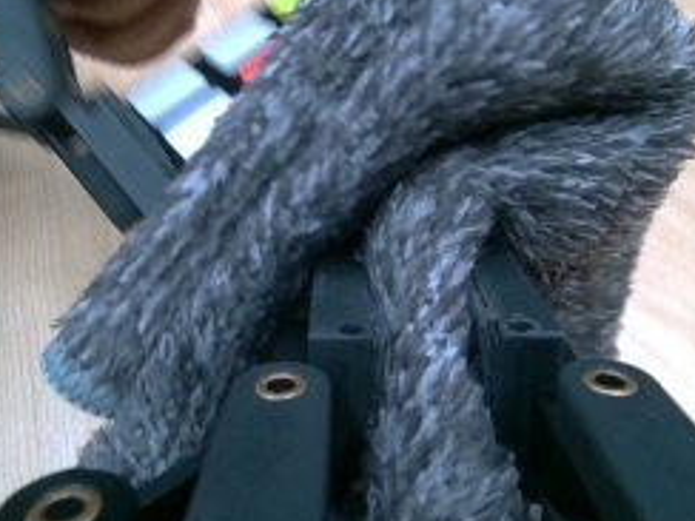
Of point <502, 274> and point <687, 394>, the one nearer the lens is point <502, 274>.
Of point <431, 320> and point <645, 471>, the one nearer the lens is point <645, 471>.
Seen from the camera, point <425, 4> lies at a depth of 0.078 m.
